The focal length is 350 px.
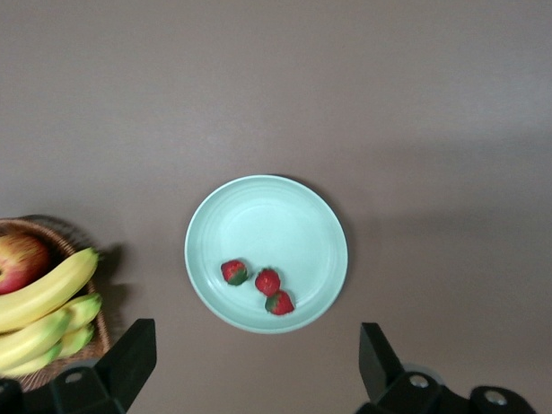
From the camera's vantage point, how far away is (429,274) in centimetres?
42.3

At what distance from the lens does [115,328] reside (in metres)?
0.490

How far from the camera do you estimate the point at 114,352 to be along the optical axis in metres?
0.121

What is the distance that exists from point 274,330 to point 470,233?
26.6cm

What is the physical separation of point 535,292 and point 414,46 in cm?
32.5

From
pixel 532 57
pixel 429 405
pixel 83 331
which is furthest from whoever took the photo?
pixel 83 331

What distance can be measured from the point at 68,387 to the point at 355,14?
416mm

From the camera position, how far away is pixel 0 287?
41.6 cm

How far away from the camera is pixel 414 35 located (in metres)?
0.381

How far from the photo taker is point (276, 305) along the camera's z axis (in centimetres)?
42.2

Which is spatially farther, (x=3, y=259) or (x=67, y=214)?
(x=67, y=214)

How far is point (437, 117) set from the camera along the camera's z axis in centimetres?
39.2

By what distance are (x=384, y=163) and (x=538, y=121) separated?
17.1 cm

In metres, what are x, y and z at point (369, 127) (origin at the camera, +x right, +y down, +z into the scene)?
(0.108, -0.092, 0.403)

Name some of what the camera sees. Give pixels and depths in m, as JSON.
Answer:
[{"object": "apple", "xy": [13, 263], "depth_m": 0.411}, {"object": "pale green plate", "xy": [295, 216], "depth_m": 0.427}]

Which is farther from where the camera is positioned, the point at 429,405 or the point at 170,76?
the point at 170,76

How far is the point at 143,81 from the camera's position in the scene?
1.394 ft

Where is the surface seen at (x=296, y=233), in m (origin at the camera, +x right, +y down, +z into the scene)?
(0.026, 0.033, 0.431)
